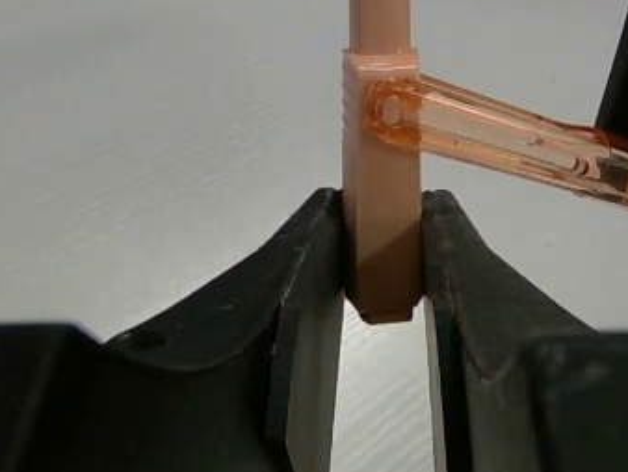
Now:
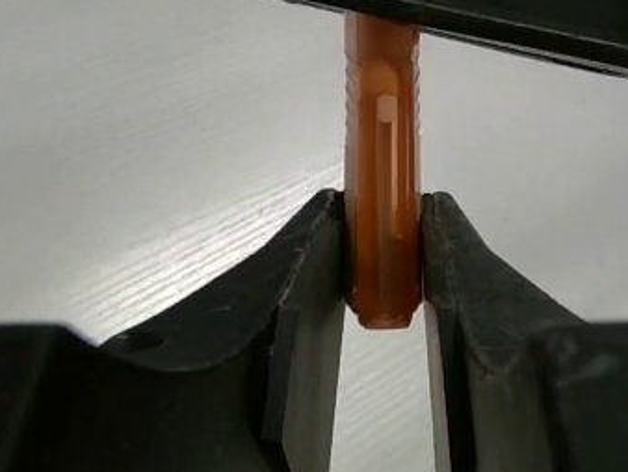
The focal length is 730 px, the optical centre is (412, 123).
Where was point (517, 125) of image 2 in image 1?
hidden
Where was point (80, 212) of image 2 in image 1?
[75, 273]
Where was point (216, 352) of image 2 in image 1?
on the gripper
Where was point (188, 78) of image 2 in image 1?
[186, 117]
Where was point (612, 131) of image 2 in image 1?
out of view
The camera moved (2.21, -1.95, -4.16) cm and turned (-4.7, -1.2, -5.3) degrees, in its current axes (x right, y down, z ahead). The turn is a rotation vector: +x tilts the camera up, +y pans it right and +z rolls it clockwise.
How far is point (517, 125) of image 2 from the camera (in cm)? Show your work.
In image 1: hidden, so can't triangulate
Depth by eye ≈ 49.1 cm
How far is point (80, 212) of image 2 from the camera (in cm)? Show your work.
In image 1: (75, 273)
Lens distortion: small
With the camera's turn undone = (75, 273) rotated by (4.7, 1.2, 5.3) degrees = (88, 180)
Parallax in y = 180 - 212 = -32 px
Pixels from centre = 180 - 123 = 57 px
Depth = (focal length × move down - pixels from centre × move ahead) / parallax = (730 × (-1.95) - 57 × (-4.16)) / (-32) = (-1423.5 - (-237.12)) / (-32) = -1186.38 / (-32) = 37.1 cm
